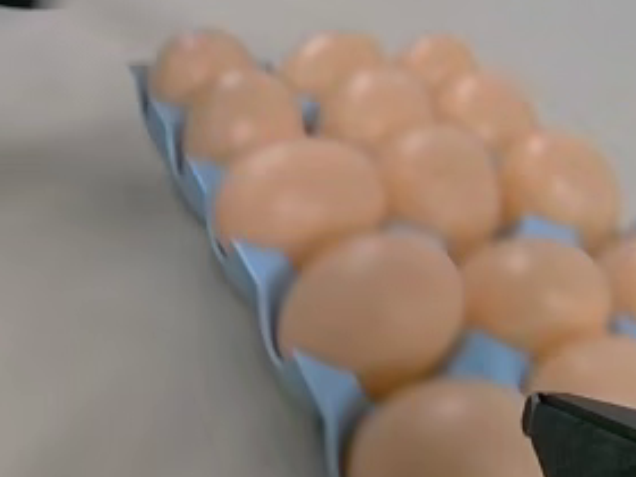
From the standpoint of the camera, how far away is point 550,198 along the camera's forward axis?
0.964 ft

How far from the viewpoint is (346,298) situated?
21.9 cm

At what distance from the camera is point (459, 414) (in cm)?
18.6

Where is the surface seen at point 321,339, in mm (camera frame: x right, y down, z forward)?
(1, 24, 217)

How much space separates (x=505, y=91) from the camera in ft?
1.134

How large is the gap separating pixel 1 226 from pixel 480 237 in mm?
154

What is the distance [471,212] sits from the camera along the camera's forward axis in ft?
0.899

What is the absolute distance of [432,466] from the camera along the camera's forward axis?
182mm

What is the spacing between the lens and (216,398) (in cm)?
24.5

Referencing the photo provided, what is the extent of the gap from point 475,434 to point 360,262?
57mm

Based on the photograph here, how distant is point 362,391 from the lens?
0.209 meters

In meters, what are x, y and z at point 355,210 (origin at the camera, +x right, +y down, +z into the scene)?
(0.010, -0.007, 0.256)

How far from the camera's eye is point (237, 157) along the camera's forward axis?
282 mm

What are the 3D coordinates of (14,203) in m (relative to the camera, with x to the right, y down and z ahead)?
(-0.106, -0.013, 0.306)

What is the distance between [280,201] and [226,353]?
0.159ft
